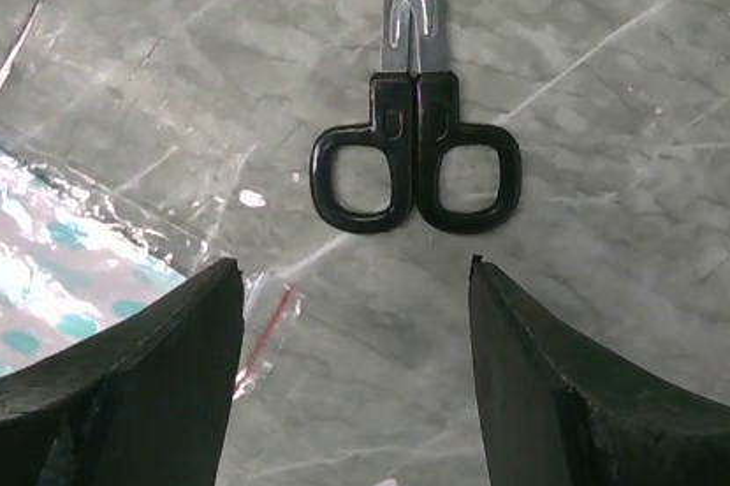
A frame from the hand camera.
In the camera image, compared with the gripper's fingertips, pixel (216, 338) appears lower.
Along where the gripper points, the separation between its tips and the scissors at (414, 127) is 64 mm.
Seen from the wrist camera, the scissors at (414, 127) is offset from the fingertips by 15 mm right.
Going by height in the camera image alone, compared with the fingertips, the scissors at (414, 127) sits higher.
